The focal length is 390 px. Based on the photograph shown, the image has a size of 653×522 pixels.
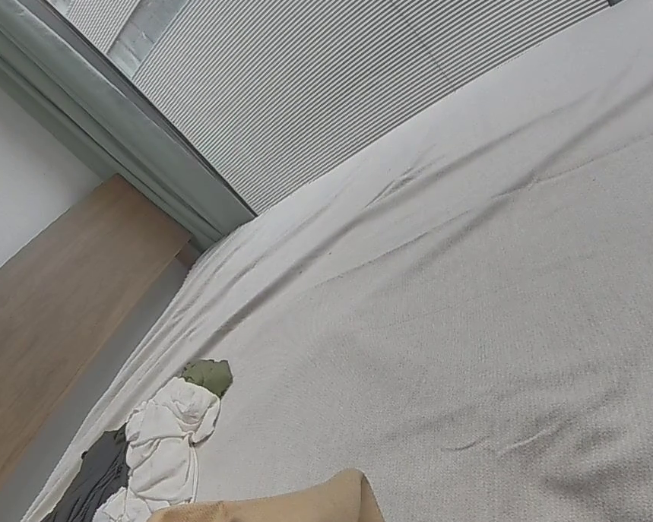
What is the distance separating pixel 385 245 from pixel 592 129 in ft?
1.01

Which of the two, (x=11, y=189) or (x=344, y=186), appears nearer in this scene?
(x=344, y=186)

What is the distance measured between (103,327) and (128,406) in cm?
42.7

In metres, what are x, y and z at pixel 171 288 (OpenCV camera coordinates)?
(-0.594, 0.093, 1.439)

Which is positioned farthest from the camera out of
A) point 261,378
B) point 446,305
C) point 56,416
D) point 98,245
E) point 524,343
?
point 98,245

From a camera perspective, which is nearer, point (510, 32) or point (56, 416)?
point (56, 416)

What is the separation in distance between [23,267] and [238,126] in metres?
0.85

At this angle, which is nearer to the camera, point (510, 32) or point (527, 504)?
point (527, 504)

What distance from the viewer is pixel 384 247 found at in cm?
55.9

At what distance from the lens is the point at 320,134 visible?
4.288ft

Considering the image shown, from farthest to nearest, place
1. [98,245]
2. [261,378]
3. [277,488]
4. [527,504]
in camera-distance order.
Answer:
[98,245] > [261,378] > [277,488] > [527,504]

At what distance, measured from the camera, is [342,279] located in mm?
564

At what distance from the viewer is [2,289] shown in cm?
88.7

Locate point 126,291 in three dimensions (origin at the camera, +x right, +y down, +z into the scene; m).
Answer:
(-0.657, 0.084, 1.193)

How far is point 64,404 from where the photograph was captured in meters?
0.89

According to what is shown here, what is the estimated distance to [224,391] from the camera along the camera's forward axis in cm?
53.7

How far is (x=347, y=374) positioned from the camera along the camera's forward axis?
39.2 centimetres

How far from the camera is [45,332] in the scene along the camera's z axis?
3.048 feet

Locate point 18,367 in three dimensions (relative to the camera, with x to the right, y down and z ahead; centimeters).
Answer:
(-82.0, 25.7, 82.4)

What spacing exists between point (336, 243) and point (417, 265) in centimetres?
24.0

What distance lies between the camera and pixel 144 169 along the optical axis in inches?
52.76

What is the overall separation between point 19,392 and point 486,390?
108.3 cm

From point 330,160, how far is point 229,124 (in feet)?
1.23
